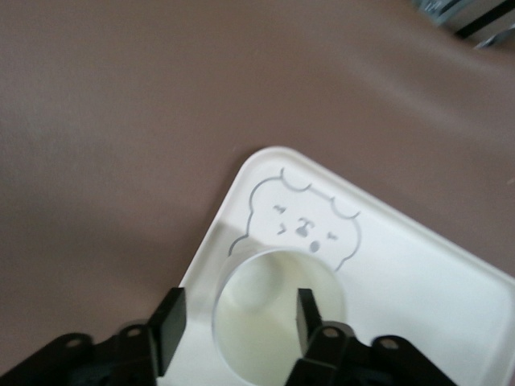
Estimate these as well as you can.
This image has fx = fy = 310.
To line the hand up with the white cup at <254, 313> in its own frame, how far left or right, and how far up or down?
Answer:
right: 6 mm / down: 31 mm
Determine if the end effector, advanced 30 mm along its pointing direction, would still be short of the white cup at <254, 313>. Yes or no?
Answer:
yes
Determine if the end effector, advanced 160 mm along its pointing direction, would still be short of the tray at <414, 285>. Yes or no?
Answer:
no
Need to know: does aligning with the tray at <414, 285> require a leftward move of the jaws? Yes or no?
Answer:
no
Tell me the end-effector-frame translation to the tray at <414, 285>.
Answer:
right: 145 mm / down: 25 mm / forward: 106 mm
